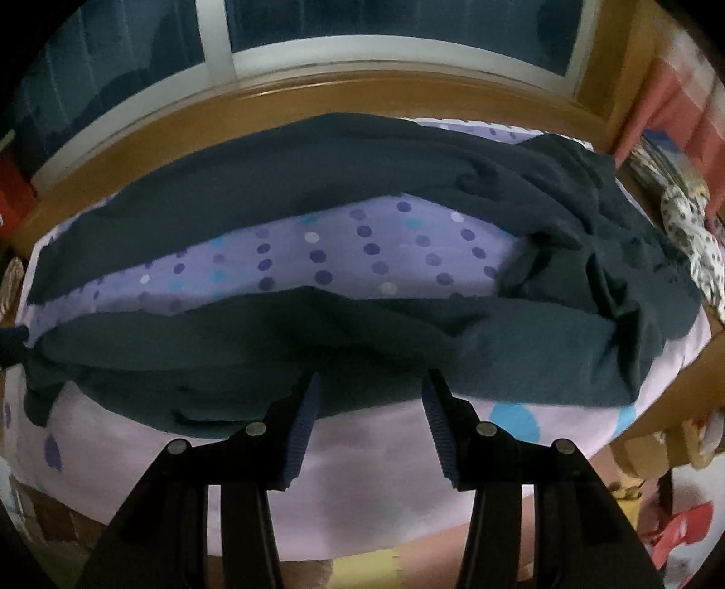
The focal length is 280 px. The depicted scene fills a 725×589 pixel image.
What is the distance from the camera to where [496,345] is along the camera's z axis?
136 millimetres

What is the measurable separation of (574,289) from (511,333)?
0.222 ft

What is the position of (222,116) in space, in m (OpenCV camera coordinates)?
(-0.173, -0.227, 0.252)

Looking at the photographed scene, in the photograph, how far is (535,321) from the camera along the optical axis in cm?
13.7

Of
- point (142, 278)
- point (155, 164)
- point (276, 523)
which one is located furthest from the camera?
point (155, 164)

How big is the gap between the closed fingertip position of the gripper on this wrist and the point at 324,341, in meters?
0.034

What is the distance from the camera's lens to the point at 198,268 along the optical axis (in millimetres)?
190

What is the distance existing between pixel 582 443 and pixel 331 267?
0.696 feet

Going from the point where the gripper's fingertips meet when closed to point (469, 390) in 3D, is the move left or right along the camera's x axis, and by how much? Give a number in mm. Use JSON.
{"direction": "right", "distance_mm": 54}

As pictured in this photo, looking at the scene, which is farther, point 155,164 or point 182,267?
point 155,164

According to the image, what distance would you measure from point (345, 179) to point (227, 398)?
0.638 feet

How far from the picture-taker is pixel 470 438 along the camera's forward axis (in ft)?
0.233

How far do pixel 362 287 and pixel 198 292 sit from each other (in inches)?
4.73

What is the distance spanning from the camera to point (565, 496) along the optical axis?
4.3cm

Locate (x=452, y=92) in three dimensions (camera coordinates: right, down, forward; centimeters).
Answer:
(12.0, -28.3, 28.2)

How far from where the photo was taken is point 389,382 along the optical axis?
13.9 centimetres

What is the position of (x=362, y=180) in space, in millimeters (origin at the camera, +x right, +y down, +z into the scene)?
(-1, -105, 224)

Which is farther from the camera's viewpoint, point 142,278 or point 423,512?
point 142,278

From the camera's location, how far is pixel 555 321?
13.5 centimetres

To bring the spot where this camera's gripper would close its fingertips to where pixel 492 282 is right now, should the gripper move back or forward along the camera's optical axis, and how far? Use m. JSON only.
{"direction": "forward", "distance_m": 0.052}

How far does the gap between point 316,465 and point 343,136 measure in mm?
299

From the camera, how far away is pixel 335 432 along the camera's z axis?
135 mm

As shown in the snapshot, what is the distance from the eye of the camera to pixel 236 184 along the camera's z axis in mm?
234

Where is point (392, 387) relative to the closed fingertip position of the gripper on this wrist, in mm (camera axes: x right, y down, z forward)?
(13, 8, 9)

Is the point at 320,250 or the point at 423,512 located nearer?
the point at 423,512

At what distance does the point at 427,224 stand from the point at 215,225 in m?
0.179

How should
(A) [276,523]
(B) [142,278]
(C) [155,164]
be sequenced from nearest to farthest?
1. (A) [276,523]
2. (B) [142,278]
3. (C) [155,164]
